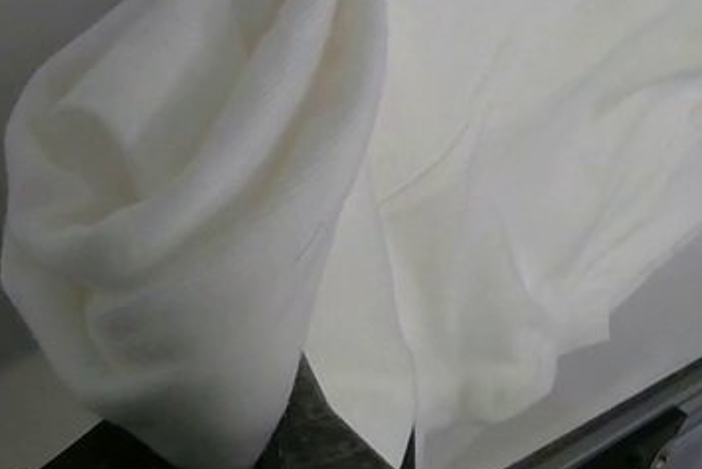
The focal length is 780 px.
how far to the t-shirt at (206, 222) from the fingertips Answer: 0.055 m in a straight line.
